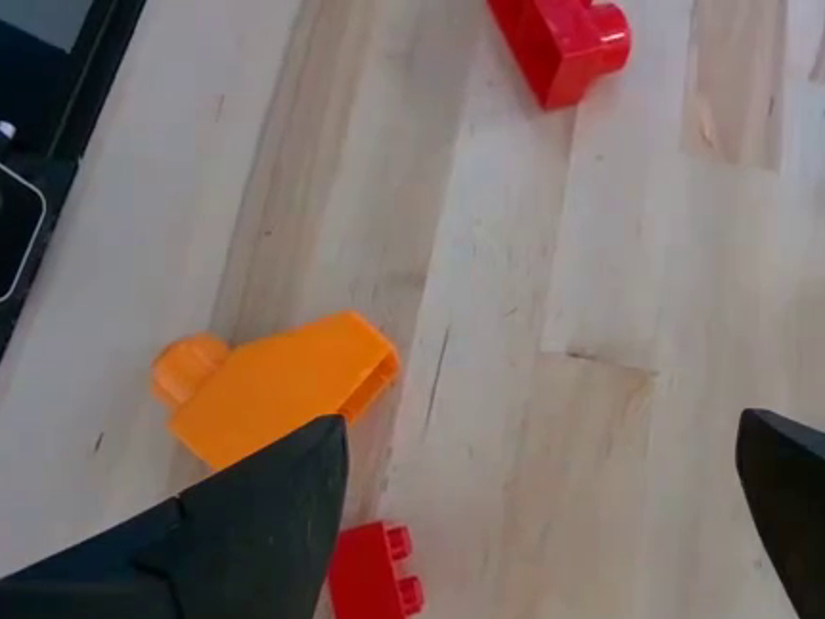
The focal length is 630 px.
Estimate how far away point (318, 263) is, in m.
0.236
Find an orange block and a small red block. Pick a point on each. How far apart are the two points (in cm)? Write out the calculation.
Orange block: pixel (272, 384), depth ~ 19.0 cm
Small red block: pixel (374, 587), depth ~ 17.7 cm
Difference across the image ~ 6.6 cm
Depth difference = 19.0 - 17.7 = 1.3 cm
Distance = sqrt(difference across the image**2 + depth difference**2) = sqrt(6.6**2 + 1.3**2) = 6.7 cm
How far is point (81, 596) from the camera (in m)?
0.047
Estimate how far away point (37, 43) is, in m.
0.254
